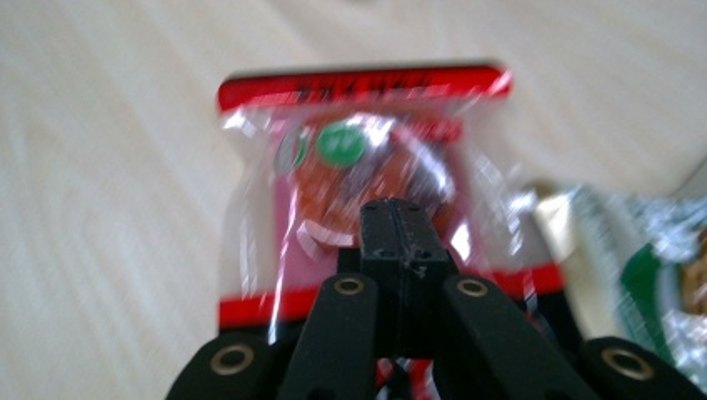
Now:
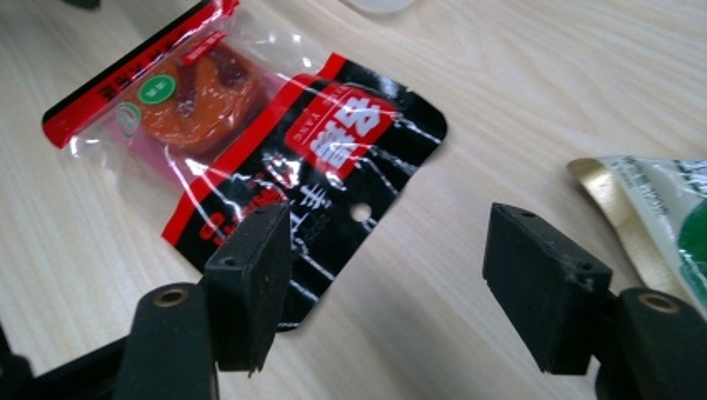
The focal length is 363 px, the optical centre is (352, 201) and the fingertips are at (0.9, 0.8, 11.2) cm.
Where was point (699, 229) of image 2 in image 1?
[638, 273]
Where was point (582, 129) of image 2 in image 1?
[546, 144]
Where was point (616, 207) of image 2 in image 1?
[566, 237]
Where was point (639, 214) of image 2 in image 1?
[586, 247]
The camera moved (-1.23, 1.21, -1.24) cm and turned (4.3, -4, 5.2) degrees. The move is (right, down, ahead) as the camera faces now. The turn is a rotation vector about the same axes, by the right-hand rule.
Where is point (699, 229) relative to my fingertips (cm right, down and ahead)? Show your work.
Match in image 1: (638, 273)
Lens distortion: small
With the camera's turn undone = (638, 273) rotated by (-4.3, 4, -5.2) degrees = (694, 277)
Shift in y = 277 - 229 = 48 px
Pixels from centre = 277 - 201 = 76 px
Depth = (focal length * move down - pixels from centre * move ahead) / shift = (363 * 1.21 - 76 * (-1.24)) / 48 = (439.23 - (-94.24)) / 48 = 533.47 / 48 = 11.1 cm
Right of the camera = (x - centre x) * depth / focal length = (699 - 352) * 11.1 / 363 = 10.6 cm
Down from the camera = (y - centre y) * depth / focal length = (229 - 201) * 11.1 / 363 = 0.9 cm
From the fingertips = (right, down, depth) - fingertips = (10.6, 0.9, 11.1) - (0.9, 0.8, 11.2) = (9.7, 0.1, -0.1) cm
Between the fingers? no
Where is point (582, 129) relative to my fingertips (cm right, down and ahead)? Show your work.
Match in image 1: (546, 144)
Lens distortion: small
With the camera's turn undone = (546, 144) rotated by (-4.3, 4, -5.2) degrees = (572, 151)
Shift in y = 151 - 129 = 22 px
Pixels from centre = 151 - 201 = -50 px
Depth = (focal length * move down - pixels from centre * move ahead) / shift = (363 * 1.21 - (-50) * (-1.24)) / 22 = (439.23 - 62) / 22 = 377.23 / 22 = 17.1 cm
Right of the camera: about 11.0 cm
Down from the camera: about -3.4 cm
From the fingertips = (right, down, depth) - fingertips = (11.0, -3.4, 17.1) - (0.9, 0.8, 11.2) = (10.1, -4.2, 5.9) cm
Between the fingers? no
